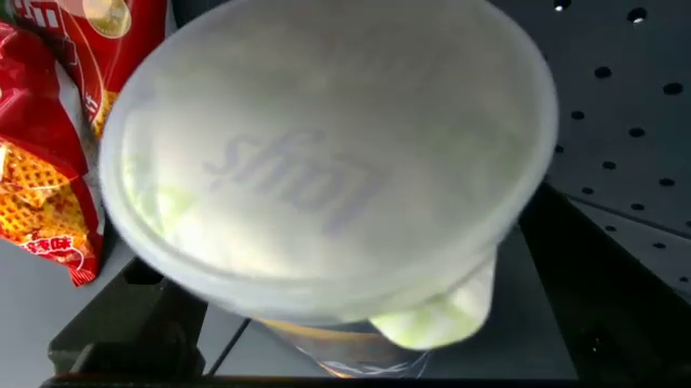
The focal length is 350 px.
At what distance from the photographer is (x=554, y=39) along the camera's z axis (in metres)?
0.15

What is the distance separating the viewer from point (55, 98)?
21.7cm

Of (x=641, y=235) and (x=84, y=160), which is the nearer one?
(x=641, y=235)

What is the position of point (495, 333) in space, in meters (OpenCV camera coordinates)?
(0.094, 0.087, 0.220)

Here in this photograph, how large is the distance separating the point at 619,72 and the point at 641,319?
0.12 meters

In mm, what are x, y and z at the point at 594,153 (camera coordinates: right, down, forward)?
(127, -20, 180)

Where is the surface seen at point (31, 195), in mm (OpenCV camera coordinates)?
(-208, 1, 238)

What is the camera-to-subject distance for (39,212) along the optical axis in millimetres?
243

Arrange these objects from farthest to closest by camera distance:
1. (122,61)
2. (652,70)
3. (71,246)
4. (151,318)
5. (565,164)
(71,246)
(122,61)
(565,164)
(652,70)
(151,318)

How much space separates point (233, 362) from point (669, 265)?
27.1 cm

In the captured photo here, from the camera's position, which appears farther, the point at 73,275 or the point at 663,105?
the point at 73,275

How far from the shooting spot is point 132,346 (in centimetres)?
6.5

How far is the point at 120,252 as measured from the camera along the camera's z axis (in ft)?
0.93

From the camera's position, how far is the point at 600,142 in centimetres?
17.4

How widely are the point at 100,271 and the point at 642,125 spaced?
35.6 centimetres

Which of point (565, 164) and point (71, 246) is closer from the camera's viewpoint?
point (565, 164)

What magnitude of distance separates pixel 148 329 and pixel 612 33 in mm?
180

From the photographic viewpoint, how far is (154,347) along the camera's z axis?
7.1 centimetres

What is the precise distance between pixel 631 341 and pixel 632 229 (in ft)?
0.58

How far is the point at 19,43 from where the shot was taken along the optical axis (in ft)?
0.61

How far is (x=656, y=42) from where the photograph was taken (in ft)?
0.43

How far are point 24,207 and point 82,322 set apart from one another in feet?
0.77

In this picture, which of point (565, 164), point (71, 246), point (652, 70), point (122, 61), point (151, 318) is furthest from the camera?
point (71, 246)
